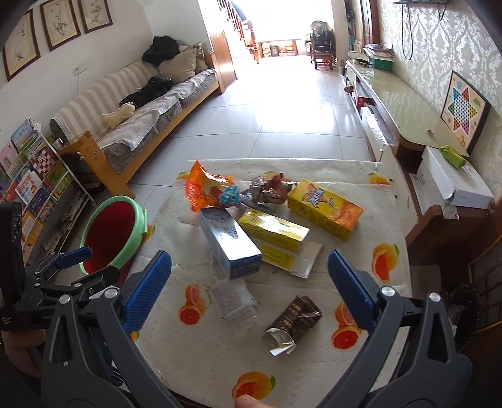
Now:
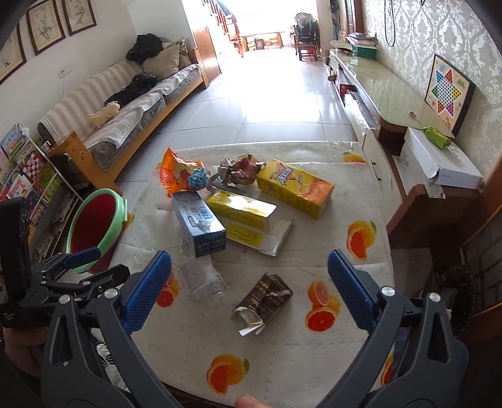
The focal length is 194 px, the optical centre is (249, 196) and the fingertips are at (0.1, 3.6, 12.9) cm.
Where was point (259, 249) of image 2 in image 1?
[291, 271]
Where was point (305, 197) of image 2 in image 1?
[336, 220]
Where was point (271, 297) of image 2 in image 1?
[303, 319]
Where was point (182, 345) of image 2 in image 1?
[207, 362]
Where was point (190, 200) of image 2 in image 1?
[220, 218]
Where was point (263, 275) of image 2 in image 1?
[295, 297]
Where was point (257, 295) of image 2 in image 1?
[289, 316]
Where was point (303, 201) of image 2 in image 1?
[335, 224]
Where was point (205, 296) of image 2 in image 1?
[239, 319]
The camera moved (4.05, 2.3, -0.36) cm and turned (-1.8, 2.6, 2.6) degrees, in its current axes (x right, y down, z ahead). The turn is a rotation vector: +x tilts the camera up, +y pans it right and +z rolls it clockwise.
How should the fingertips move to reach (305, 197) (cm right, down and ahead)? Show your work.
Same point in image 1: (336, 220)
Lens distortion: too large to triangulate
Estimated depth ~ 30.0 cm
Right of the camera ~ 8.9 cm
Down from the camera ~ 0.1 cm
Offset = (right, down, depth) - fingertips = (8.9, 0.1, 30.0) - (0.1, 3.6, 12.9) = (8.8, -3.5, 17.1) cm
Between the fingers? no
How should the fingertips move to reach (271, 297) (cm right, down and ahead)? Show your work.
Same point in image 1: (303, 319)
Lens distortion: too large to triangulate
Estimated depth ~ 22.4 cm
Right of the camera ~ 2.8 cm
Down from the camera ~ 13.0 cm
Offset = (right, down, depth) - fingertips = (2.8, 13.0, 22.4) - (0.1, 3.6, 12.9) = (2.7, 9.4, 9.5) cm
Between the fingers? no
